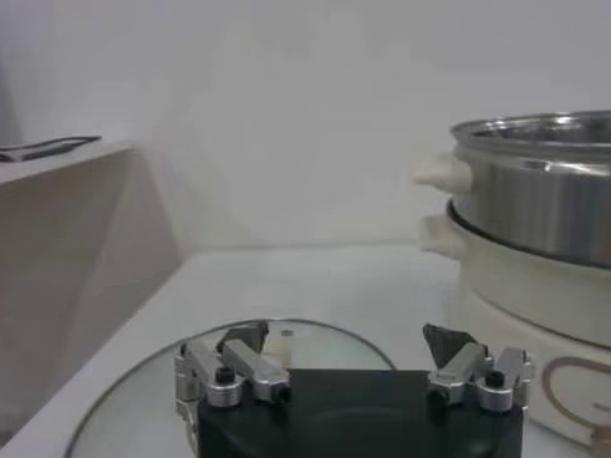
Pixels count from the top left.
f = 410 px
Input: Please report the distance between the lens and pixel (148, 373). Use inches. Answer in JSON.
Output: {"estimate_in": 17.7}
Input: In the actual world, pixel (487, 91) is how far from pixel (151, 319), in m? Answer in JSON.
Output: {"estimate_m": 0.589}
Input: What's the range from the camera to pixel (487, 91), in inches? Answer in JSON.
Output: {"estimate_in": 24.1}
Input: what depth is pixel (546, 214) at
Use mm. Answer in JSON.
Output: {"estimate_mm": 259}
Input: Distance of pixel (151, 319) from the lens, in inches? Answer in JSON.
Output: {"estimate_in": 21.8}
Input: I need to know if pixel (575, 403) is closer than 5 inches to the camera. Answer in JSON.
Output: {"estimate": false}
